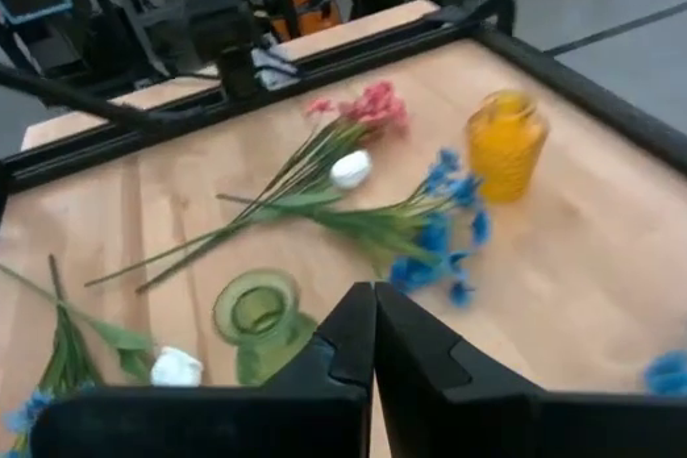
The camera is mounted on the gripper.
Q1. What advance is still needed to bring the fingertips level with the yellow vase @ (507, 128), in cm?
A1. About 29.4 cm.

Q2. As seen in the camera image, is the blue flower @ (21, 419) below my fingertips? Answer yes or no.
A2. Yes.

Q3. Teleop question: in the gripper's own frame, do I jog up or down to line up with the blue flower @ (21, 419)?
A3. Down.

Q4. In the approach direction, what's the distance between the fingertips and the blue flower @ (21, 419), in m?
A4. About 0.111 m.

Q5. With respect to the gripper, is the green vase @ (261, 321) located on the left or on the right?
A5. Left.

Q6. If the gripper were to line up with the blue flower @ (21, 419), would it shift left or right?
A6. Left.

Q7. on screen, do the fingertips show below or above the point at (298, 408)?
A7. Above.

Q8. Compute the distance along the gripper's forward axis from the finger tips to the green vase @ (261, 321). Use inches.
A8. About 4.1 in.

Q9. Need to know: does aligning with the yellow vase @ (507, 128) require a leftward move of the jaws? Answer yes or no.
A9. No.

